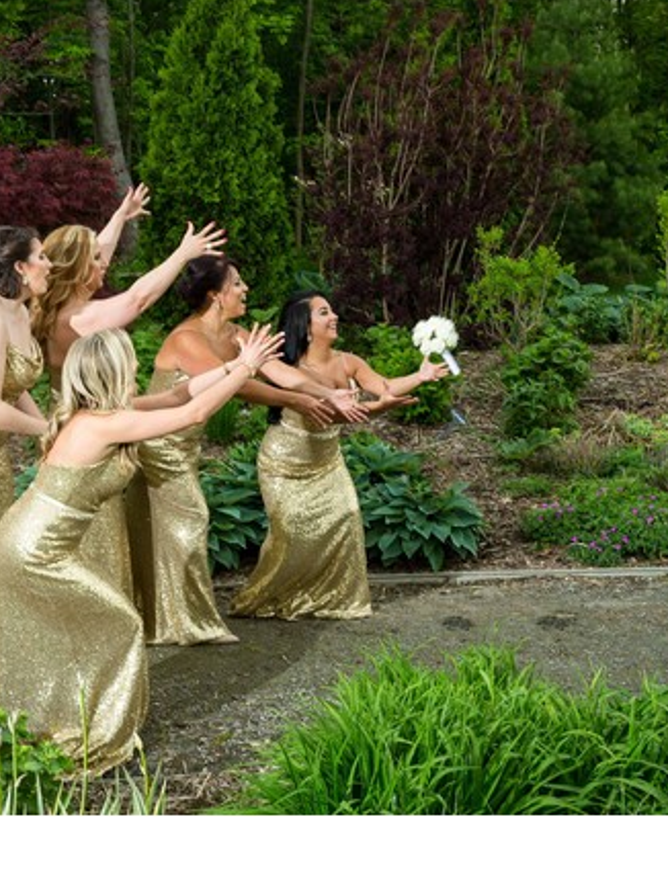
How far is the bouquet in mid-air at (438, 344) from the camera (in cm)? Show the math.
Edges: (451, 319), (451, 374)
True span: about 27.2 cm
Span in the image = 374 - 319 = 55 px
Focal length: about 1640 px
Distance from the camera = focal length * true span / span in the image = 1640 * 27.2 / 55 = 811.1 cm
